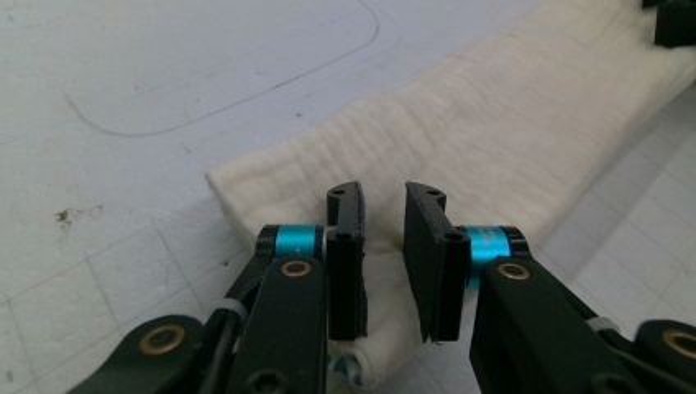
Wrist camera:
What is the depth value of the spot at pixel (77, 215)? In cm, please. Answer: I'd say 10.9 cm.
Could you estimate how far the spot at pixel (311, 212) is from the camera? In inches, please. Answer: Approximately 4.0 in.
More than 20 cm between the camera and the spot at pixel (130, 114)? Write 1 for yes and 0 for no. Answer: 0
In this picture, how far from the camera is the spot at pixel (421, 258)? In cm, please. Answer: The spot at pixel (421, 258) sits about 8.4 cm away.
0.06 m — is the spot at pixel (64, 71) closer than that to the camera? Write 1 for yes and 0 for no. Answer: 0
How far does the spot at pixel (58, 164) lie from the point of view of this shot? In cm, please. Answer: 11.7 cm.
